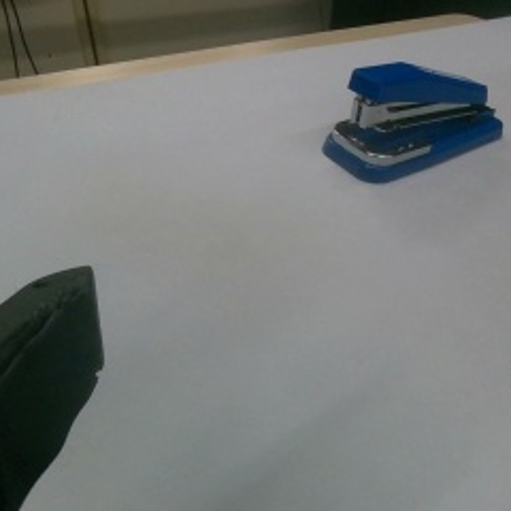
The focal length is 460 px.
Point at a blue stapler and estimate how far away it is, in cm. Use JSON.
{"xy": [422, 120], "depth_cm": 29.8}
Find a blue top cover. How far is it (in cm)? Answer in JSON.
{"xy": [399, 81], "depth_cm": 26.8}
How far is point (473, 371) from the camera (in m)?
0.186
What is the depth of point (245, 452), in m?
0.158
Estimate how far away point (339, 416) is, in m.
0.169
